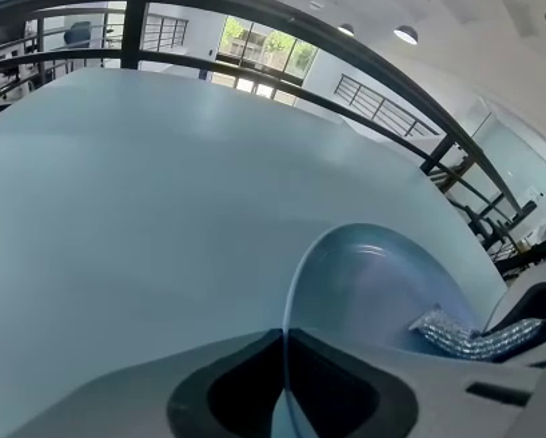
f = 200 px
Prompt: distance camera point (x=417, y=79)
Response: roughly 359.8 cm

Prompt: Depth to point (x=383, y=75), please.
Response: roughly 58.9 cm

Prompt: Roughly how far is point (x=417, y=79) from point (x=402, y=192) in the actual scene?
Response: roughly 553.8 cm

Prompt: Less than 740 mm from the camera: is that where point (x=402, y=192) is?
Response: yep

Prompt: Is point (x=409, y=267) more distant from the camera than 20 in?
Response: nope

